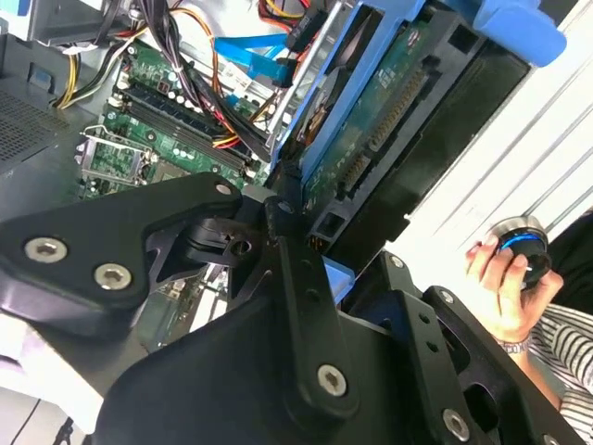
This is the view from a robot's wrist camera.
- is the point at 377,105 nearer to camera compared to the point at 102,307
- No.
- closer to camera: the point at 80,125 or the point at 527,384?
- The point at 527,384.
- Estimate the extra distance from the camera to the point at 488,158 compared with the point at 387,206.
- 11.9 inches.
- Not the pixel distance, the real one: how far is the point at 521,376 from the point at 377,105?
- 3.2 inches.
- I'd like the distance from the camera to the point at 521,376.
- 3.6 inches.
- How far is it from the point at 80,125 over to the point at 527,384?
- 16.1 inches.
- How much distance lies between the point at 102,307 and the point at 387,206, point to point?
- 3.2 inches.
